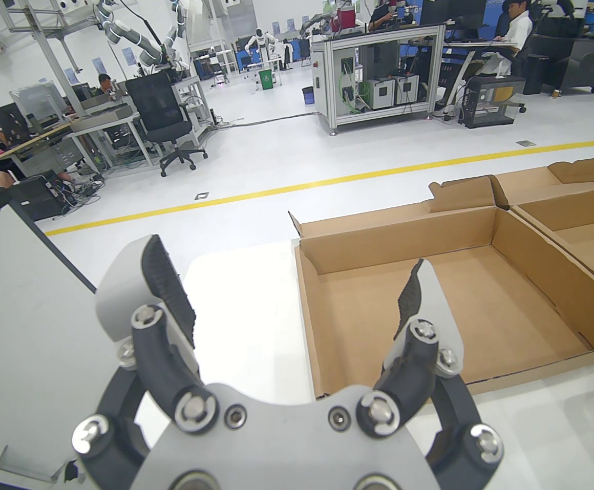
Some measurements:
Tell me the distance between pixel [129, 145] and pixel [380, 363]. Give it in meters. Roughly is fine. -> about 4.5 m
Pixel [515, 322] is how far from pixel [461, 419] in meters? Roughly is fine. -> about 0.3 m
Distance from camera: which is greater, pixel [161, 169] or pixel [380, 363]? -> pixel [161, 169]
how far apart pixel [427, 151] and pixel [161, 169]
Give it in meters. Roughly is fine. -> about 3.0 m
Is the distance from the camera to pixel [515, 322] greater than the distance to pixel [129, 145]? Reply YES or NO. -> NO
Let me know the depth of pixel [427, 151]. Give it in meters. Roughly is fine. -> about 2.3 m
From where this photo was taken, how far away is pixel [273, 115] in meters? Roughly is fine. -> about 3.9 m
